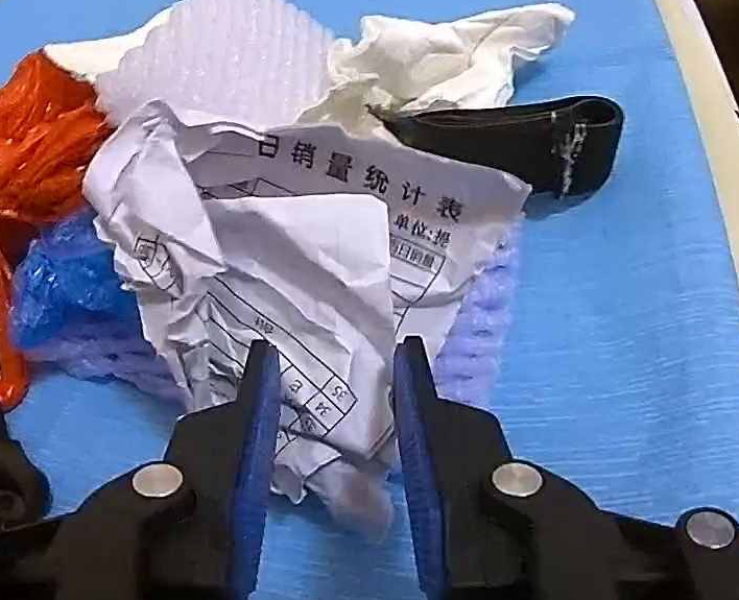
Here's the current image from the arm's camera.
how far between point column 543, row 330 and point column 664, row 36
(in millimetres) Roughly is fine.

155

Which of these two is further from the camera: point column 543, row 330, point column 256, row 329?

point column 543, row 330

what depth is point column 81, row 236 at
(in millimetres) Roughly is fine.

173

